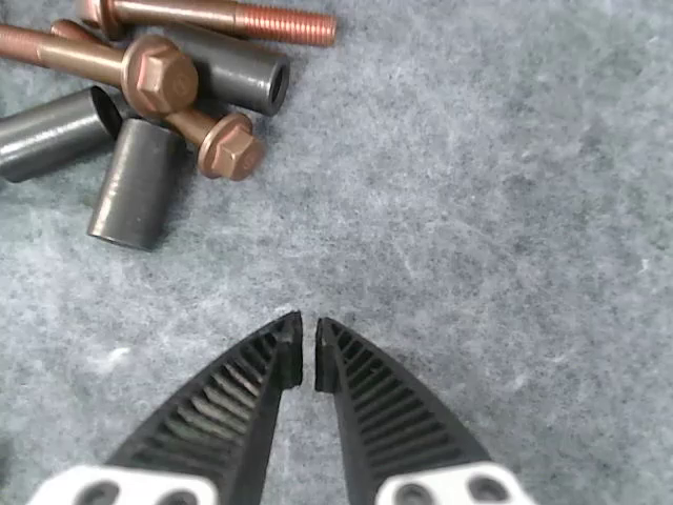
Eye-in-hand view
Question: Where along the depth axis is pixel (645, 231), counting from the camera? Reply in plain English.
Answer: Depth: 13.9 cm.

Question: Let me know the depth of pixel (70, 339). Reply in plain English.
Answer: Close to 14.1 cm.

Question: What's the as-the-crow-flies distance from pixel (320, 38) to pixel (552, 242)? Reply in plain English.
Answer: It's about 9.3 cm.

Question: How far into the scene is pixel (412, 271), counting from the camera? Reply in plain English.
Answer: About 14.1 cm from the camera.

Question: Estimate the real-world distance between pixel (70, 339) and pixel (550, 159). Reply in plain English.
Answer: Around 15.2 cm, point to point.

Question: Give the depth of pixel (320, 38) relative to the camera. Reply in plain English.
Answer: Depth: 14.6 cm.

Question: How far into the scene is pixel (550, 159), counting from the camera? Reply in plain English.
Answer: Roughly 14.3 cm from the viewpoint.

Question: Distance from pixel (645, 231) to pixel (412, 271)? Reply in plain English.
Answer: It's about 6.9 cm.

